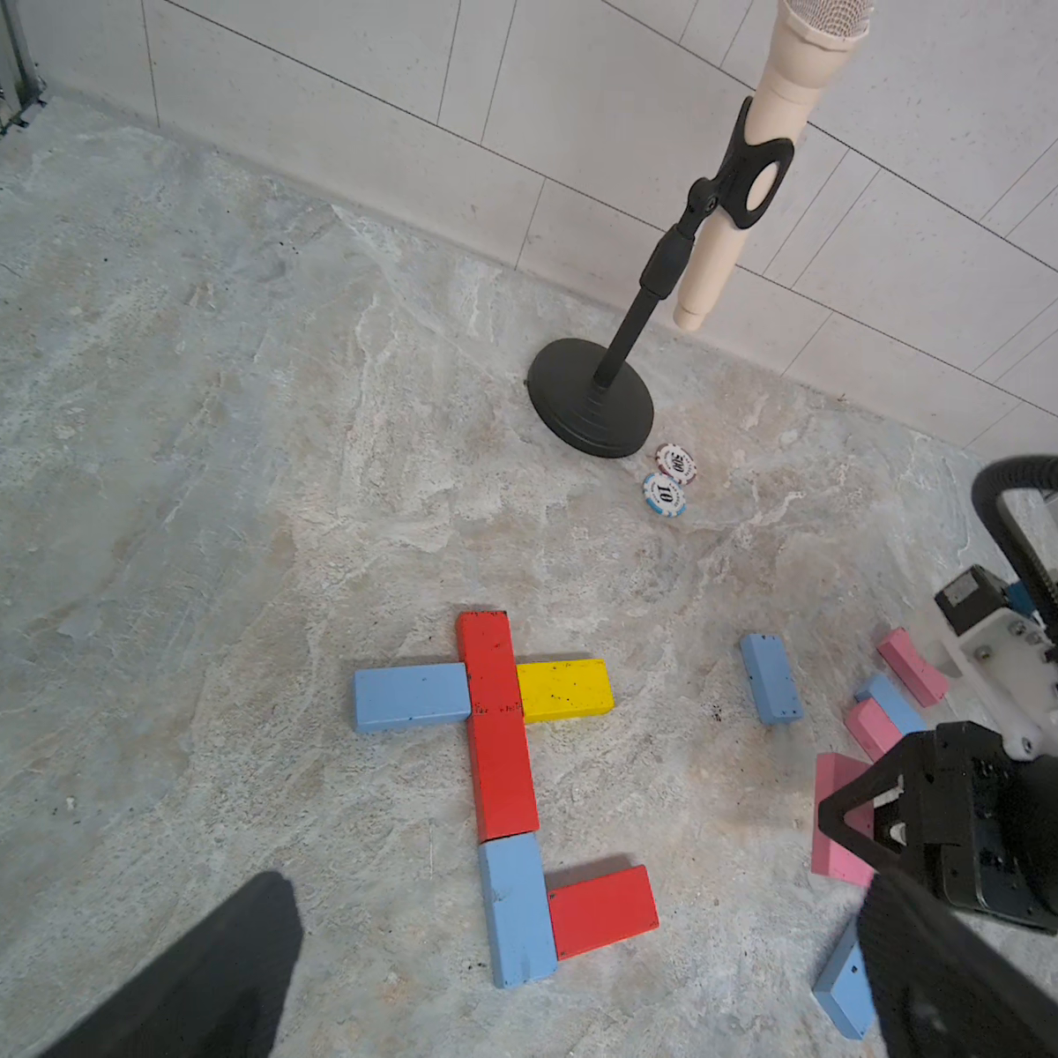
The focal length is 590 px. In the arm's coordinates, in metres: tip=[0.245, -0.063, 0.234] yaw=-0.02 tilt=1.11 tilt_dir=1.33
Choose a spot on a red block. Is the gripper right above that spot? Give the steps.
Red block: pixel (602, 912)
Going straight down, the gripper lands at: (380, 947)
Gap right in the picture ≈ 0.107 m
Gap up in the picture ≈ 0.014 m
Picture right, in the arm's axes = (cos(yaw), sin(yaw)) = (cos(-0.02), sin(-0.02)) = (1.000, -0.020)
Picture up, in the arm's axes = (-sin(yaw), cos(yaw)) = (0.020, 1.000)
Move = gap right · picture right + gap up · picture up = 0.107 · (1.000, -0.020) + 0.014 · (0.020, 1.000) = (0.107, 0.012) m
Goal = tip + move = (0.245, -0.063) + (0.107, 0.012) = (0.352, -0.051) m
Distance to move = √(0.107² + 0.012²) = 0.108 m
Lined up (within 0.02 m)? 0.108 ≥ 0.02, so no
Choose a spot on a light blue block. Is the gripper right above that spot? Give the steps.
Light blue block: pixel (761, 648)
Going straight down, the gripper lands at: (380, 947)
Gap right in the picture ≈ 0.236 m
Gap up in the picture ≈ 0.174 m
Picture right, in the arm's axes = (cos(yaw), sin(yaw)) = (cos(-0.02), sin(-0.02)) = (1.000, -0.020)
Picture up, in the arm's axes = (-sin(yaw), cos(yaw)) = (0.020, 1.000)
Move = gap right · picture right + gap up · picture up = 0.236 · (1.000, -0.020) + 0.174 · (0.020, 1.000) = (0.239, 0.169) m
Goal = tip + move = (0.245, -0.063) + (0.239, 0.169) = (0.484, 0.106) m
Distance to move = √(0.239² + 0.169²) = 0.293 m
Lined up (within 0.02 m)? 0.293 ≥ 0.02, so no
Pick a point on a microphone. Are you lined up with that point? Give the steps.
Microphone: pixel (808, 34)
Going straight down, the gripper lands at: (380, 947)
Gap right in the picture ≈ 0.111 m
Gap up in the picture ≈ 0.361 m
Picture right, in the arm's axes = (cos(yaw), sin(yaw)) = (cos(-0.02), sin(-0.02)) = (1.000, -0.020)
Picture up, in the arm's axes = (-sin(yaw), cos(yaw)) = (0.020, 1.000)
Move = gap right · picture right + gap up · picture up = 0.111 · (1.000, -0.020) + 0.361 · (0.020, 1.000) = (0.118, 0.359) m
Goal = tip + move = (0.245, -0.063) + (0.118, 0.359) = (0.363, 0.296) m
Distance to move = √(0.118² + 0.359²) = 0.378 m
Lined up (within 0.02 m)? 0.378 ≥ 0.02, so no
